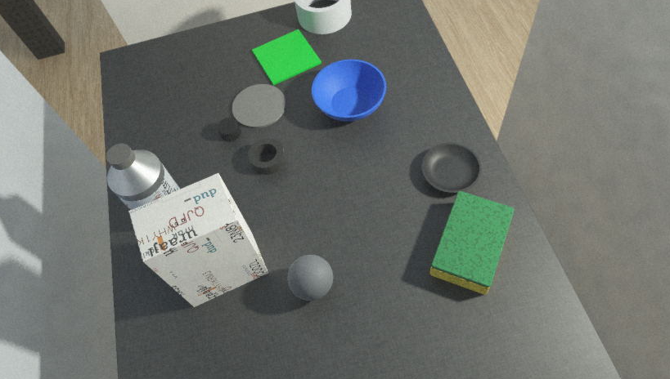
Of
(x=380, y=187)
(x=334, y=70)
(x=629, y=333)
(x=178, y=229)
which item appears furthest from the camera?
(x=629, y=333)

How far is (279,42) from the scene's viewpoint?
887 millimetres

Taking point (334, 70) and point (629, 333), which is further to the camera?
point (629, 333)

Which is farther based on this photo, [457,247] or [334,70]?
[334,70]

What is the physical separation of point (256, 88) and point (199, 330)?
0.39 metres

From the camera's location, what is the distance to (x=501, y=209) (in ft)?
2.18

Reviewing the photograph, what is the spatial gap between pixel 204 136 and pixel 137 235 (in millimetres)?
289

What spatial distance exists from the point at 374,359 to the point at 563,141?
0.80 metres

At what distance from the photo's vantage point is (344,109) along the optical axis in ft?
2.64

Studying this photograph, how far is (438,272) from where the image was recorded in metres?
0.64

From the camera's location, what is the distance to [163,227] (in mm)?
551

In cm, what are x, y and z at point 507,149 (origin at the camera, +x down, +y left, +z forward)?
(-11.5, -50.1, 151.1)

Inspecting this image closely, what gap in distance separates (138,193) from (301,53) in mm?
370

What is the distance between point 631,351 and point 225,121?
3.300ft

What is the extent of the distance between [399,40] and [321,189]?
0.31m

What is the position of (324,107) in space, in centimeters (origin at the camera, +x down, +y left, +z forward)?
(-12.5, 1.6, 79.5)

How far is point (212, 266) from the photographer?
0.61 m

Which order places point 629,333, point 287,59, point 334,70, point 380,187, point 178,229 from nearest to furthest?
point 178,229
point 380,187
point 334,70
point 287,59
point 629,333

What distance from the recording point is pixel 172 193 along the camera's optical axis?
571 mm

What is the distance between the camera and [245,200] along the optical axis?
0.74 m

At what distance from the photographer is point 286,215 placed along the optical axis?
0.73 metres

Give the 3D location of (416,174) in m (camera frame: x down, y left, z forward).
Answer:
(-0.021, -0.116, 0.739)

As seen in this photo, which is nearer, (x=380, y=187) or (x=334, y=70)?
(x=380, y=187)
